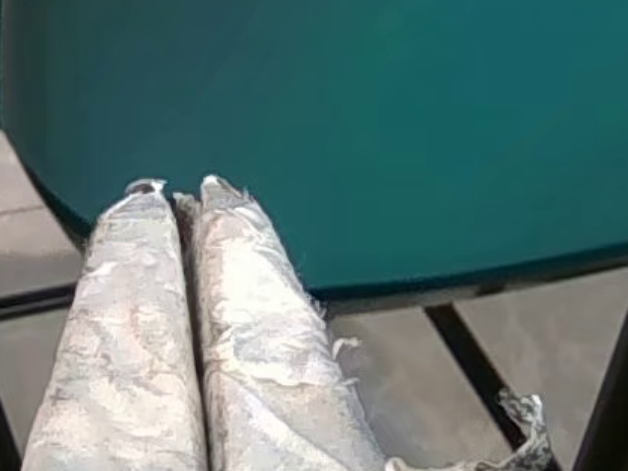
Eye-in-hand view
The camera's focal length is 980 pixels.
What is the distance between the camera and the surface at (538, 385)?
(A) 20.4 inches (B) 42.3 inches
(B)
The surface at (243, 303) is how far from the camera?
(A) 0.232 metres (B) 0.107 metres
(B)
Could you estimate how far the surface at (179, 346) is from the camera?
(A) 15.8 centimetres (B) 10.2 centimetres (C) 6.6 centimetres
(B)
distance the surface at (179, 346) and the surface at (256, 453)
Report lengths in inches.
0.7 inches.
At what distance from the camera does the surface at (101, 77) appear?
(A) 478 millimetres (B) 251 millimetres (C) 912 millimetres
(B)
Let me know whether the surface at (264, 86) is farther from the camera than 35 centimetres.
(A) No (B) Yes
(A)
